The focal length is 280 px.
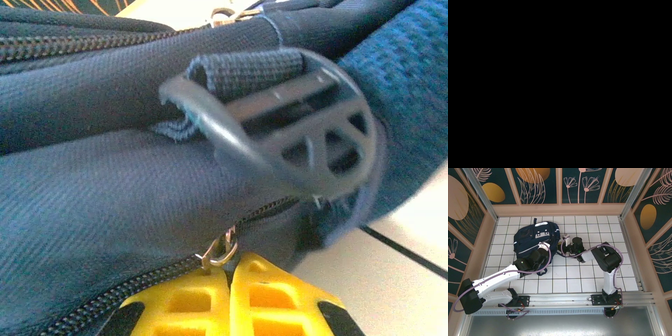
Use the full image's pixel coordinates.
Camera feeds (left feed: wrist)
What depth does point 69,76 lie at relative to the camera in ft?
0.210

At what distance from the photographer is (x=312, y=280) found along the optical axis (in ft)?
0.498

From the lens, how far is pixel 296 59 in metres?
0.076

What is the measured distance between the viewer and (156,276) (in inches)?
2.81

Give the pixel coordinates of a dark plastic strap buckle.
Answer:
(294, 140)

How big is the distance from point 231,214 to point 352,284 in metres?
0.105

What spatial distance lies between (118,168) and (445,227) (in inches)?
6.18

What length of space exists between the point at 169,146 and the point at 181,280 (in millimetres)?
36

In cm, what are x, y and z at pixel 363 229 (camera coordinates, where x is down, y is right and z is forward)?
(3.3, 7.9, 15.6)

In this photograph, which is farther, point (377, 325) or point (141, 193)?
point (377, 325)

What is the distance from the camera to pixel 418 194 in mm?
154

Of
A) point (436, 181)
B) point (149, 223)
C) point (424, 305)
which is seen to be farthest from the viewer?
point (436, 181)

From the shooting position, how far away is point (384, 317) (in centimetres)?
12.6

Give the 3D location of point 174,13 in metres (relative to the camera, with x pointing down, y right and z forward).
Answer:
(-0.326, -0.102, 0.569)

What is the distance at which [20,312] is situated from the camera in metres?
0.059

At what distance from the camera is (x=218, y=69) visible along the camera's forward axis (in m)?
0.065

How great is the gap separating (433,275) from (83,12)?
0.639m
